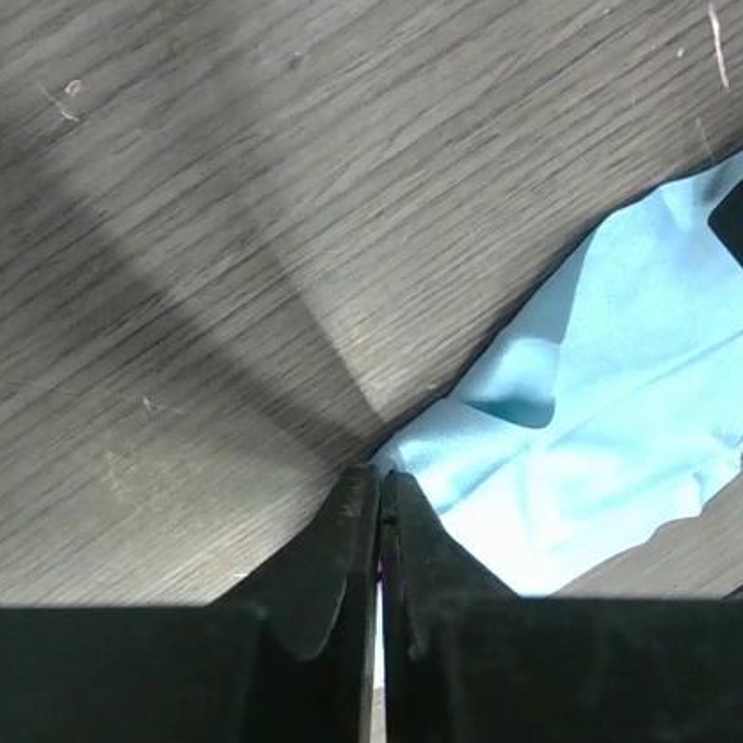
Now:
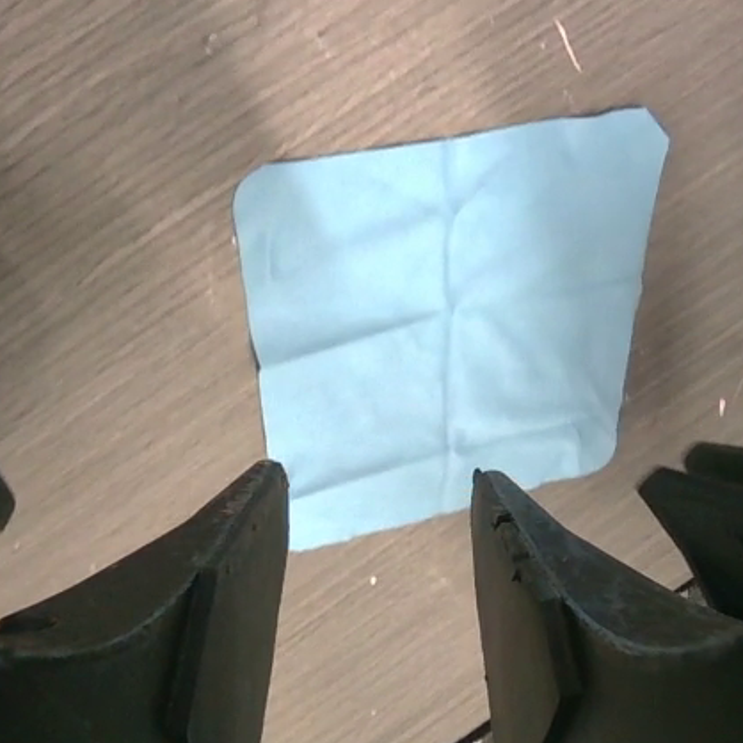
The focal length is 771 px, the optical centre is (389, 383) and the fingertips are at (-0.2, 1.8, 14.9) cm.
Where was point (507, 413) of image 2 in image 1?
[606, 504]
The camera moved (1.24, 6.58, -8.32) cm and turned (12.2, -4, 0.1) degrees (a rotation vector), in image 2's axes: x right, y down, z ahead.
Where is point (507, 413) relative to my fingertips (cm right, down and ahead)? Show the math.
In image 1: (606, 504)
Lens distortion: small
With the camera's turn undone = (606, 504) rotated by (-12.2, 4, -0.1) degrees = (681, 686)
Shift in y = 686 - 413 = 273 px
Pixels from centre = 686 - 383 = 303 px
Depth = (focal length * move down - pixels from centre * move ahead) / shift = (771 * 6.58 - 303 * (-8.32)) / 273 = (5073.18 - (-2520.96)) / 273 = 7594.14 / 273 = 27.8 cm
Right of the camera = (x - centre x) * depth / focal length = (507 - 389) * 27.8 / 771 = 4.3 cm
Down from the camera = (y - centre y) * depth / focal length = (413 - 383) * 27.8 / 771 = 1.1 cm
Offset = (right, down, depth) - fingertips = (4.3, 1.1, 27.8) - (-0.2, 1.8, 14.9) = (4.5, -0.7, 12.9) cm
Between the fingers? no
